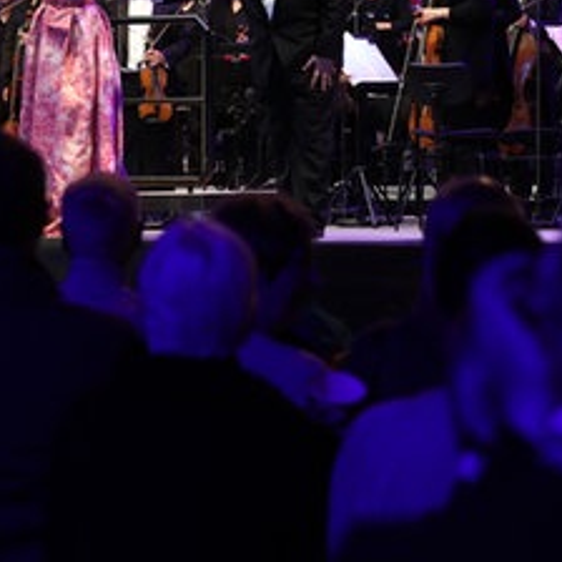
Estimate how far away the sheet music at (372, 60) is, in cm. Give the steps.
Endpoints: (342, 73), (396, 73)
True size ≈ 28.3 cm
Size in the image = 396 - 342 = 54 px
Focal length ≈ 3740 px
Distance = focal length * true size / size in the image = 3740 * 28.3 / 54 = 1960.0 cm
